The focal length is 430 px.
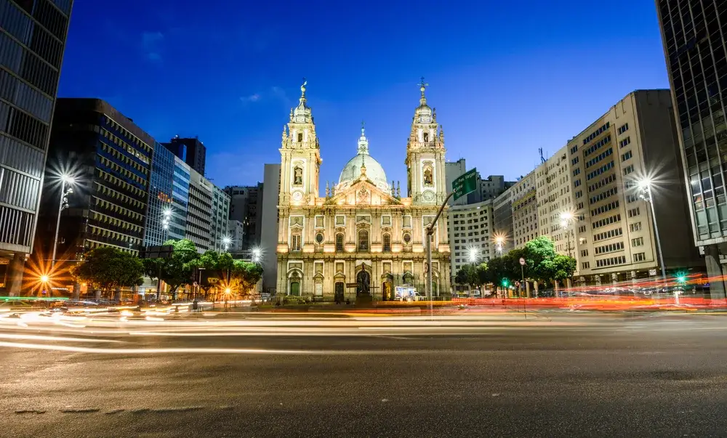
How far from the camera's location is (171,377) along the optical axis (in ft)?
24.5

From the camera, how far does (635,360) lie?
8945mm

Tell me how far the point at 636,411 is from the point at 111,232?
280 ft

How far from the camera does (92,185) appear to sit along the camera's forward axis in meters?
71.0

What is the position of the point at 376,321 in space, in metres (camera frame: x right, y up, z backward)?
(0.69, -5.23, -21.91)

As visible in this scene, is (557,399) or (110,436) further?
(557,399)

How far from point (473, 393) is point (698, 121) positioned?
52.7 metres

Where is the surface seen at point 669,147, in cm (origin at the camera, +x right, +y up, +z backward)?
(4652, 1082, -6519)

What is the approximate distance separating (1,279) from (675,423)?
73572mm

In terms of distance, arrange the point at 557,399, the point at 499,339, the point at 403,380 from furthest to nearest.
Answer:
the point at 499,339 > the point at 403,380 > the point at 557,399

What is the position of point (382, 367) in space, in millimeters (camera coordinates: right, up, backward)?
(376, -2893, -8375)

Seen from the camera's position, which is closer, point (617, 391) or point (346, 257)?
point (617, 391)

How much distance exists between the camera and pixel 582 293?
2451 inches

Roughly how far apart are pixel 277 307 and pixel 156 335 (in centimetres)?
3313

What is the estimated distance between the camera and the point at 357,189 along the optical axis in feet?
253

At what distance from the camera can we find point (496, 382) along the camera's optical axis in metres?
6.90

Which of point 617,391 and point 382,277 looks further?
point 382,277

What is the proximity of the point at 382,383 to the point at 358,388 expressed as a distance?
0.57 metres

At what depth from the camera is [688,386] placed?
21.2 ft

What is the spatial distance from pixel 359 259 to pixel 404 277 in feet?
26.9

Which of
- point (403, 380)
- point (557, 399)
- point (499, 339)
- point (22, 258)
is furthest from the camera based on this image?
point (22, 258)

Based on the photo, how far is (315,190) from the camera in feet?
256

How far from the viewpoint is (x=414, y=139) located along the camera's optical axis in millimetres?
79812
